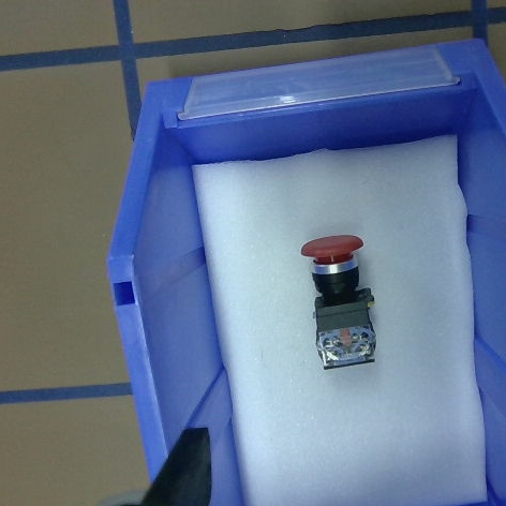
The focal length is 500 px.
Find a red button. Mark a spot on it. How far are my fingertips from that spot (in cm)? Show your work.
Where the fingertips would meet: at (366, 437), depth ≈ 16.0 cm
Red button: at (330, 249), depth ≈ 29.1 cm
Ahead = object depth - fingertip depth = 29.1 - 16.0 = 13.1 cm
Right of the fingertips ≈ -1.1 cm
Down from the fingertips ≈ -6.3 cm
Straight-line distance = sqrt(ahead^2 + right^2 + down^2) = sqrt(13.1^2 + (-1.1)^2 + (-6.3)^2) = 14.6 cm
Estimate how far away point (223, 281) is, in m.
0.33
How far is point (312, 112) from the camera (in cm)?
28.0
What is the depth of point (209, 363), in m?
0.31
